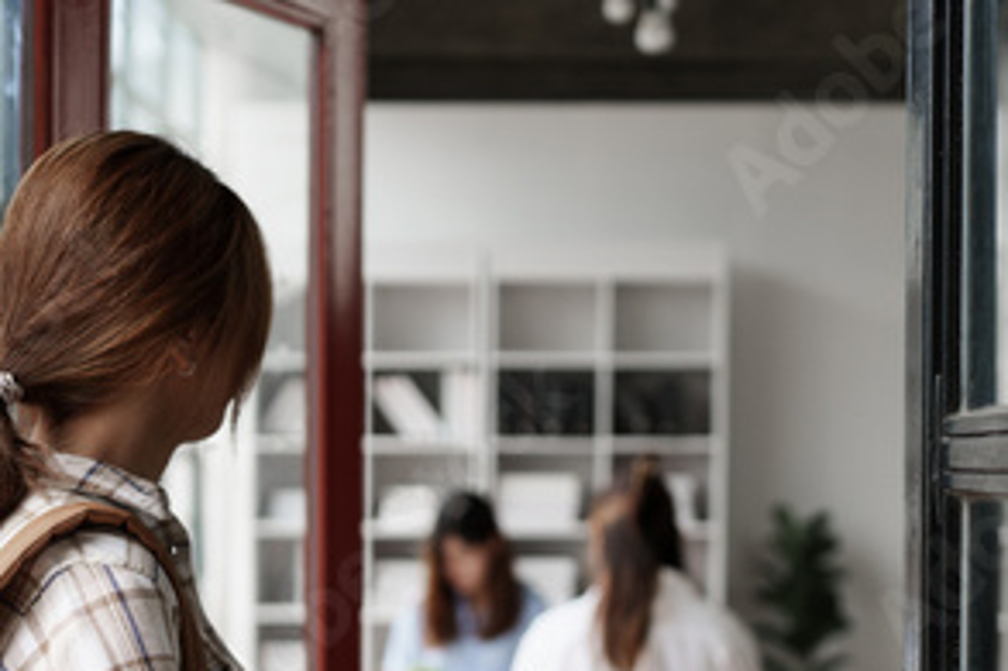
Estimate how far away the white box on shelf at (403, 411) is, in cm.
697.7
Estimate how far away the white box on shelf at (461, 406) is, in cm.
699.8
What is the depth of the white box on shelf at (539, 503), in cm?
692.2
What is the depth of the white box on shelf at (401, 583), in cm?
707.0
